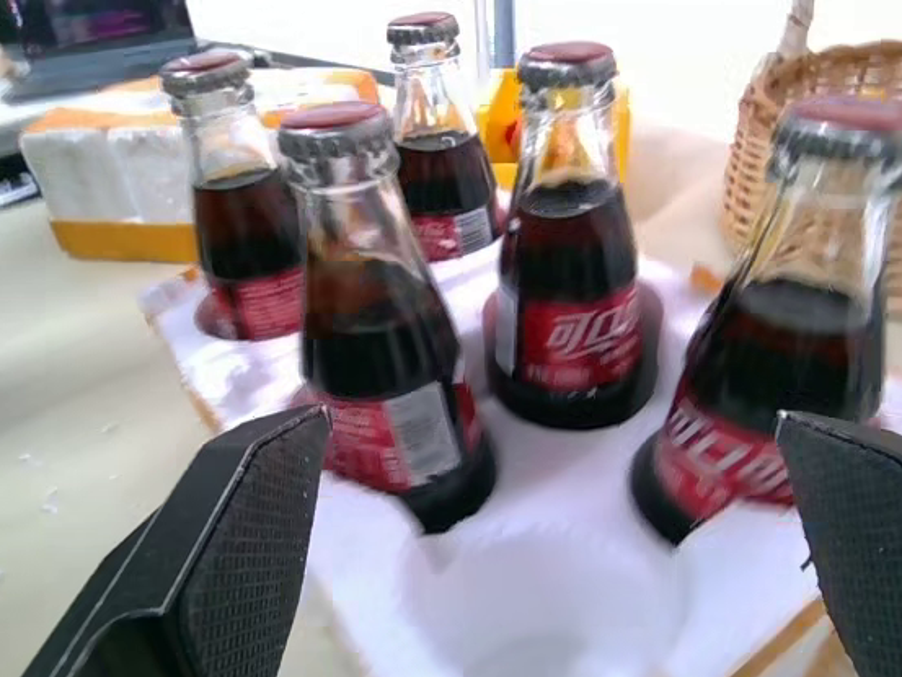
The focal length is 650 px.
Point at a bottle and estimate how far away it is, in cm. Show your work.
Location: (791, 335)
Opposite edges: (721, 291), (882, 361)
Size in the image = √((882 - 721)² + (361 - 291)²) = 176 px
Physical size ≈ 4.3 cm
Distance from the camera = focal length × physical size / size in the image = 650 × 4.3 / 176 = 15.9 cm
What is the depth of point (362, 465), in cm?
19.3
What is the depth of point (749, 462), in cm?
16.3
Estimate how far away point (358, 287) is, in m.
0.18
